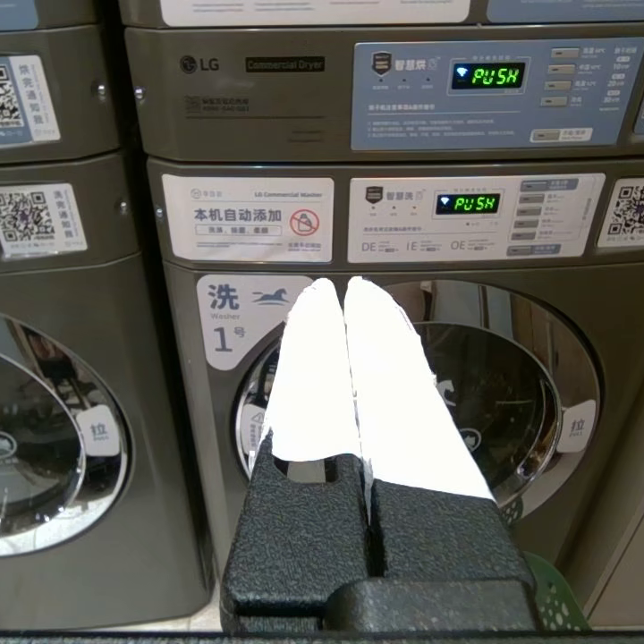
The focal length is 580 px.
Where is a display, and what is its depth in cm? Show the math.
Location: (476, 74)
Edges: (451, 76), (524, 74)
Apparent span = sqrt((524 - 451)^2 + (76 - 74)^2) = 73 px
Real span: about 6.8 cm
Distance = focal length * real span / apparent span = 580 * 6.8 / 73 = 54.0 cm
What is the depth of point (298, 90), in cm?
55.4
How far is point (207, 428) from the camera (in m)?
0.849
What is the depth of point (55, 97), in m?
0.581
